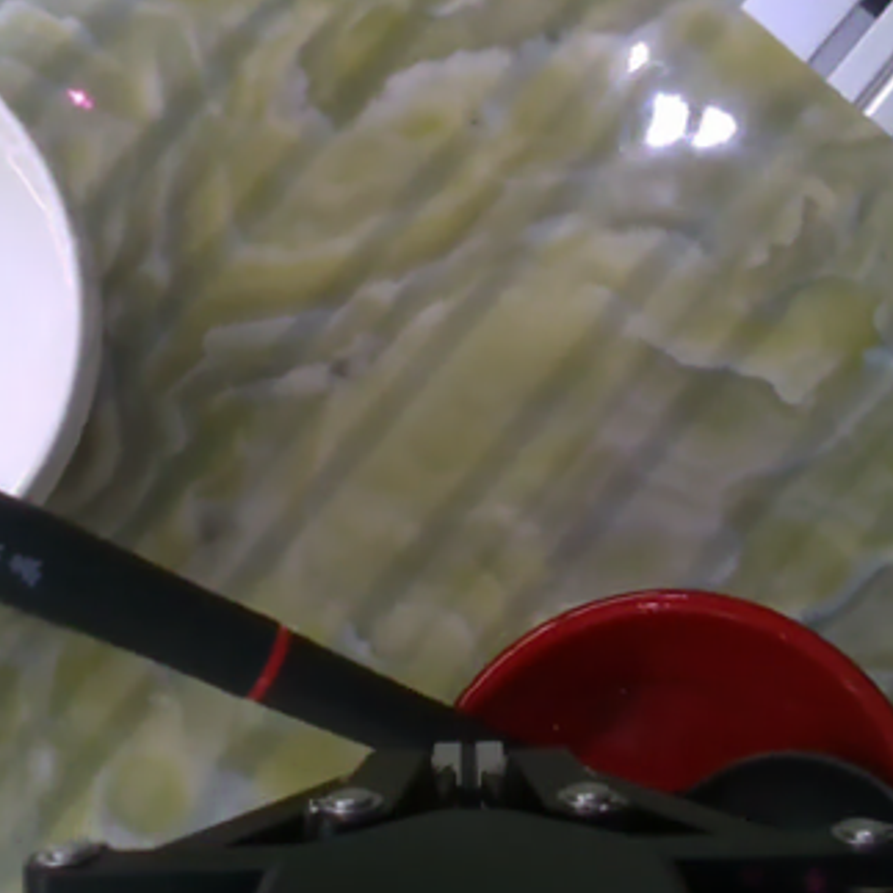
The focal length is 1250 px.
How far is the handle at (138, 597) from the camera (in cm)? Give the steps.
True span ~ 2.3 cm
Edge pixels: (118, 646), (152, 564)
Apparent span = sqrt((152 - 118)**2 + (646 - 564)**2) = 89 px
Distance = focal length * true span / apparent span = 1250 * 2.3 / 89 = 32.3 cm
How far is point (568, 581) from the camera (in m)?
0.43
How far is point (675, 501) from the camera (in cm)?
43.1
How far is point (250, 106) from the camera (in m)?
0.43
